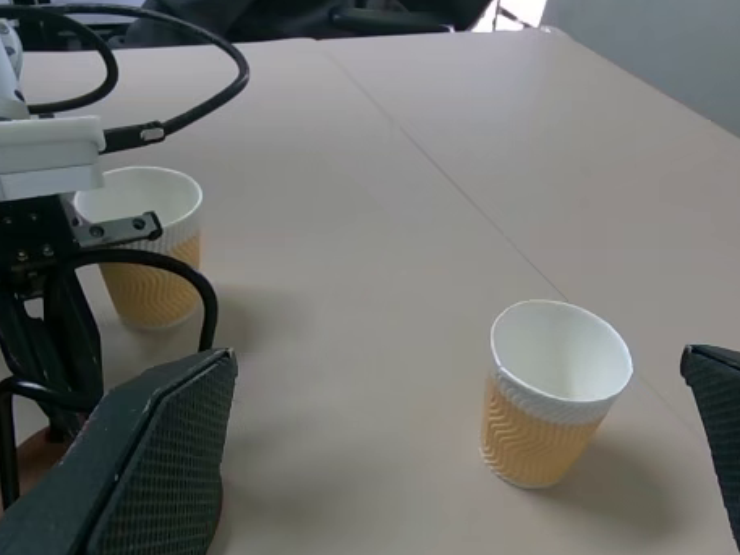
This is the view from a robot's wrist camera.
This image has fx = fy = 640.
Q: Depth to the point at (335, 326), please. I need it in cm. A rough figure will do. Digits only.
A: 44
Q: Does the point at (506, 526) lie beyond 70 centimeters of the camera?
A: no
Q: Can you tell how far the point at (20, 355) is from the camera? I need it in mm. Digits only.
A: 266
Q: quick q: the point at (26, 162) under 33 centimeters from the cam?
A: yes
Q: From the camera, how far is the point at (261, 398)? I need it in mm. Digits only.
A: 384
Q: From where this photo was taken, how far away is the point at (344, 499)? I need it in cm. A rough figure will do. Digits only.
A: 34
